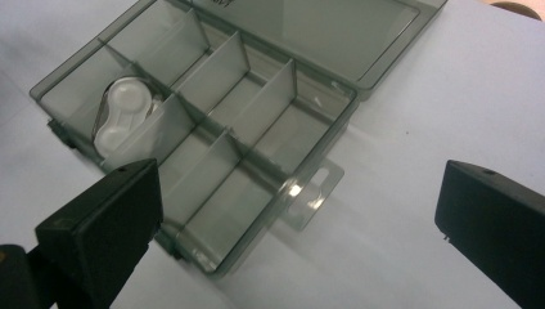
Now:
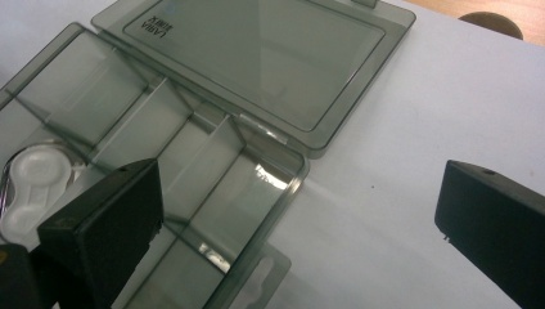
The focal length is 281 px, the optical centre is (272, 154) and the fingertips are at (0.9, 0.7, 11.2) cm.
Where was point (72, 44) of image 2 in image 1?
[151, 7]
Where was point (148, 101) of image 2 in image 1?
[214, 55]
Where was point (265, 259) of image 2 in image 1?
[322, 169]
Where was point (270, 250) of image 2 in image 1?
[327, 162]
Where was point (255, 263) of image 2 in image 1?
[314, 170]
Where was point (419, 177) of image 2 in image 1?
[447, 126]
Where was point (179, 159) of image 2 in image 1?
[236, 105]
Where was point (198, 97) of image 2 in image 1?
[263, 48]
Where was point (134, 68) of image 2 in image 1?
[202, 30]
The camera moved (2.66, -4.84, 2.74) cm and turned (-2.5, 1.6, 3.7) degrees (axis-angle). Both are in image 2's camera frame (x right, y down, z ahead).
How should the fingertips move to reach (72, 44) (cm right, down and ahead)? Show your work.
Match in image 1: (151, 7)
Lens distortion: small
Without the rotation = (151, 7) rotated by (2.5, -1.6, -3.7) degrees = (129, -2)
Shift in x = 129 - 72 = 57 px
Pixels from centre = 129 - 272 = -143 px
Depth = (focal length * move right - pixels from centre * move ahead) / shift = (281 * 2.66 - (-143) * 2.74) / 57 = (747.46 - (-391.82)) / 57 = 1139.28 / 57 = 20.0 cm
Right of the camera: about -14.4 cm
Down from the camera: about -7.9 cm
From the fingertips = (right, down, depth) - fingertips = (-14.4, -7.9, 20.0) - (0.9, 0.7, 11.2) = (-15.3, -8.6, 8.8) cm
If I closed now, would that point be between the fingertips? no
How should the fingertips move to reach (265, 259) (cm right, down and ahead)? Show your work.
Match in image 1: (322, 169)
Lens distortion: small
Without the rotation = (322, 169) rotated by (2.5, -1.6, -3.7) degrees = (314, 154)
Shift in y = 154 - 259 = -105 px
Pixels from centre = 154 - 154 = 0 px
Depth = (focal length * move down - pixels from centre * move ahead) / shift = (281 * (-4.84) - 0 * 2.74) / (-105) = (-1360.04 - 0) / (-105) = -1360.04 / (-105) = 13.0 cm
Right of the camera = (x - centre x) * depth / focal length = (265 - 272) * 13.0 / 281 = -0.3 cm
Down from the camera = (y - centre y) * depth / focal length = (259 - 154) * 13.0 / 281 = 4.9 cm
From the fingertips = (right, down, depth) - fingertips = (-0.3, 4.9, 13.0) - (0.9, 0.7, 11.2) = (-1.2, 4.2, 1.8) cm
If I closed now, would that point be between the fingertips? no
